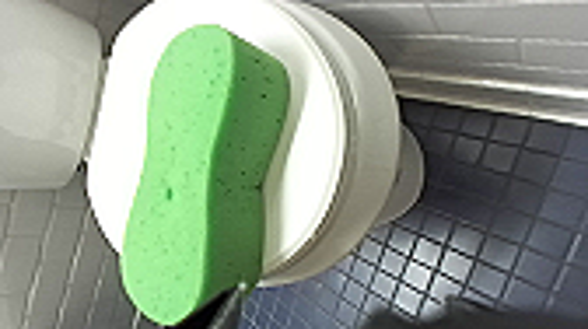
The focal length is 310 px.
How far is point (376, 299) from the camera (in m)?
0.65
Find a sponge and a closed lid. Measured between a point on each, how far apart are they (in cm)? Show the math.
Sponge: at (204, 166), depth ≈ 21.7 cm
Closed lid: at (320, 176), depth ≈ 23.0 cm
Gap across the image ≈ 8.4 cm
Depth gap = 23.0 - 21.7 = 1.3 cm
Total distance = √(gap across the image² + depth gap²) = √(8.4² + 1.3²) = 8.5 cm
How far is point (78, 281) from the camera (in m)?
0.85
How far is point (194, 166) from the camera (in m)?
0.22
